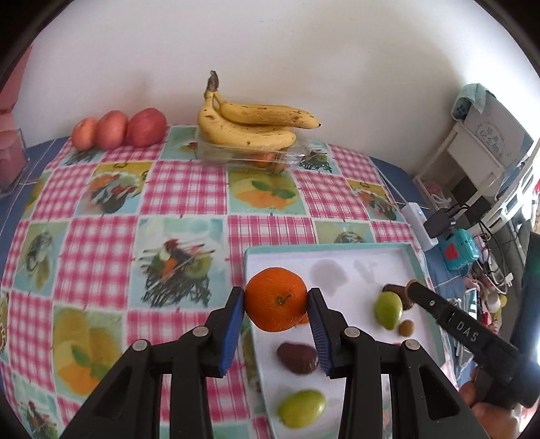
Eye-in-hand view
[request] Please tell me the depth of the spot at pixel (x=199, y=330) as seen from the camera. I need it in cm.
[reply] 7.2
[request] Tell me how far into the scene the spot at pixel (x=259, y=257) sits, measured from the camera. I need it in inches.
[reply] 9.5
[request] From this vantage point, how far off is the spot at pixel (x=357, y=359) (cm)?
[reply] 5.5
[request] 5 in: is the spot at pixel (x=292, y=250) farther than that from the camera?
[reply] yes
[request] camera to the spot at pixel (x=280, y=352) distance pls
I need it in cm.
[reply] 18.3
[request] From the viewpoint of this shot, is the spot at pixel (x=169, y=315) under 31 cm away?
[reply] yes
